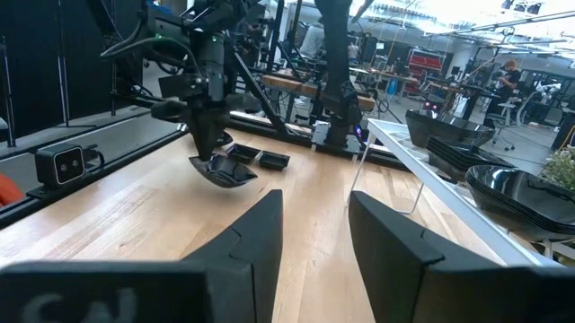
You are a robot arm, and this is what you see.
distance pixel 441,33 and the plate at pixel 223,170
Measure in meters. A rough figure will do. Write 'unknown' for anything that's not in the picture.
4.30 metres
